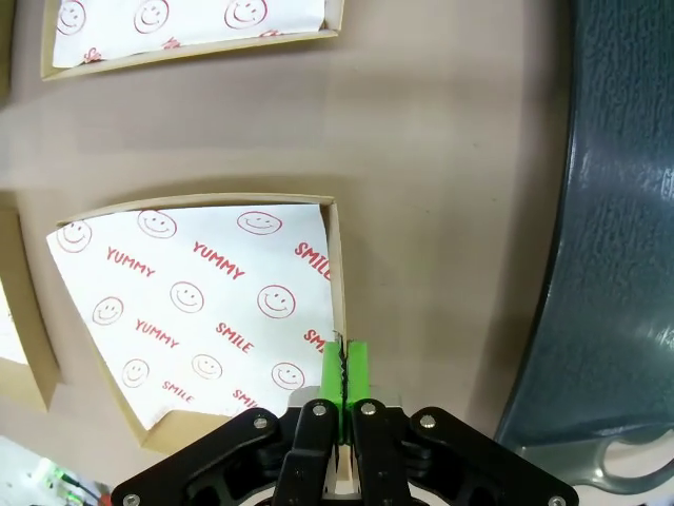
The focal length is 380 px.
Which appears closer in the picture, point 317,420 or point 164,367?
point 317,420

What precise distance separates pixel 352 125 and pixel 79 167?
0.459ft

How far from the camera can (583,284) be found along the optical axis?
0.509ft

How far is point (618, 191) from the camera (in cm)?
13.8

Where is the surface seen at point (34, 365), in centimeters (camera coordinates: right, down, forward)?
(-19.5, 6.7, 18.3)

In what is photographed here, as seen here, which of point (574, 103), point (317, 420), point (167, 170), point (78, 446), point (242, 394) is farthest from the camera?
point (78, 446)

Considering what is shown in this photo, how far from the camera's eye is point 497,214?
15.5 cm

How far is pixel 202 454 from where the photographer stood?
0.083m

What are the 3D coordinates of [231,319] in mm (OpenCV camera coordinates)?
(-47, 26, 163)

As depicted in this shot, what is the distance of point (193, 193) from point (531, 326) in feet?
0.562

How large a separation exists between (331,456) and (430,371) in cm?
11.1

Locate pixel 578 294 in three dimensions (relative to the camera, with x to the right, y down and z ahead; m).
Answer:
(0.115, 0.016, 0.157)

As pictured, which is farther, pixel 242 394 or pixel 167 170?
pixel 242 394

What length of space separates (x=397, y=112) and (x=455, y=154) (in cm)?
2.9

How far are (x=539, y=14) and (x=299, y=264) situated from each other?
0.148 meters

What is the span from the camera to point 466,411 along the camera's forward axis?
196 millimetres

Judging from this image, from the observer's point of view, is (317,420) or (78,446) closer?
(317,420)

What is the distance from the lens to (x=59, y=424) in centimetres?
24.2

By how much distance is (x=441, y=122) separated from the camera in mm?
143

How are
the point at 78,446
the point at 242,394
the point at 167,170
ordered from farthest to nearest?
the point at 78,446 > the point at 242,394 > the point at 167,170

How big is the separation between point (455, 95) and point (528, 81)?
33 mm

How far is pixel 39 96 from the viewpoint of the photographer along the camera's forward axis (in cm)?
14.7

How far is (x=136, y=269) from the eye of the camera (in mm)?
149
